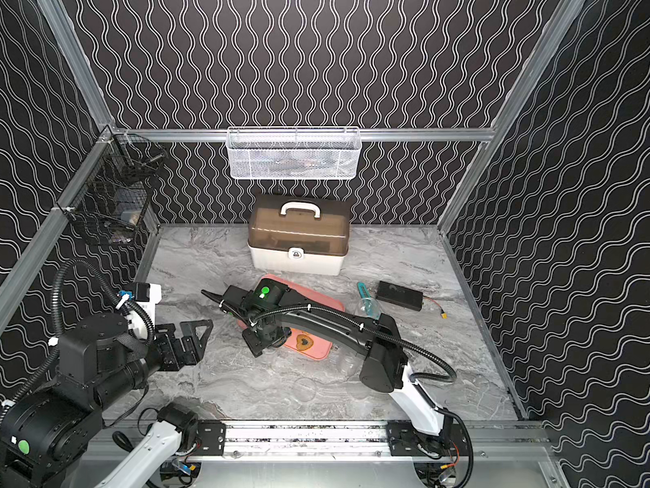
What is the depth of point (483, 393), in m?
0.827
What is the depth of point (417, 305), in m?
0.978
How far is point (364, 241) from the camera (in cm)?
118.2
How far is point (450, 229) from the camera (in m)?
1.234
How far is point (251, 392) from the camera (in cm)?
83.2
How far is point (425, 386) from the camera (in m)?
0.839
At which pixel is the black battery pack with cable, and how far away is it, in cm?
(407, 297), 100.2 cm
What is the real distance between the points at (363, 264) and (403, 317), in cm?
23.2
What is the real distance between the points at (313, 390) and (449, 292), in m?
0.579
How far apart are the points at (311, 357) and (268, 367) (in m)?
0.128
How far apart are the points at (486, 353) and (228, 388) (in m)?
0.766
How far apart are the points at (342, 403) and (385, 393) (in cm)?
30.9
